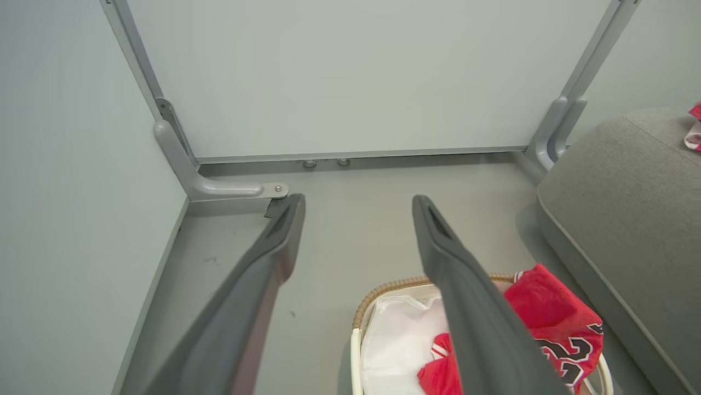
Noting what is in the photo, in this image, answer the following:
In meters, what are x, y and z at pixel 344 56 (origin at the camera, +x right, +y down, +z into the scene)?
(-0.013, -0.264, 0.534)

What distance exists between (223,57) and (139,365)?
54.5 cm

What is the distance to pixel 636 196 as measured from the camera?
0.385 m

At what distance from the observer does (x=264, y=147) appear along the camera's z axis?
652 millimetres

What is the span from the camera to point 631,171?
39.5 cm

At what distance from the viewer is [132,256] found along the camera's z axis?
1.214 feet

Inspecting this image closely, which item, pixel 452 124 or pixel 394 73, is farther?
pixel 452 124

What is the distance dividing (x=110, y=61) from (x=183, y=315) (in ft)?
1.358

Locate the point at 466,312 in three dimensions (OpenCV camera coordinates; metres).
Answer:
(0.028, 0.031, 0.065)

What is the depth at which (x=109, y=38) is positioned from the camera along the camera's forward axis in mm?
337

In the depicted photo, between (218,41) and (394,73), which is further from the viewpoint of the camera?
(394,73)

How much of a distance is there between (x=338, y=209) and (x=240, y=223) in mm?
229

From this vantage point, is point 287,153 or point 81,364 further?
point 287,153

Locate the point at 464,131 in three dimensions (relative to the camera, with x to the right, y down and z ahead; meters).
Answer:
(0.300, -0.151, 0.709)

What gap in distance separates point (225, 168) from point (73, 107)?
1.518 ft

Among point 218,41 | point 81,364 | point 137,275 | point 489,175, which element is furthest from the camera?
point 489,175

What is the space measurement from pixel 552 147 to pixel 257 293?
94.0 centimetres

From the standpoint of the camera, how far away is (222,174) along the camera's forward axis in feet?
2.368

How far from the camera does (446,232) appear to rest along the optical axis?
3.48 inches

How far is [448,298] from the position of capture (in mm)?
75

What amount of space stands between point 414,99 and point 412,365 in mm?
525

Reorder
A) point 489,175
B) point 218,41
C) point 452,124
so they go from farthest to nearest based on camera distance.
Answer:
point 489,175, point 452,124, point 218,41

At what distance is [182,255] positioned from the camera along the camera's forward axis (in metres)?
0.544
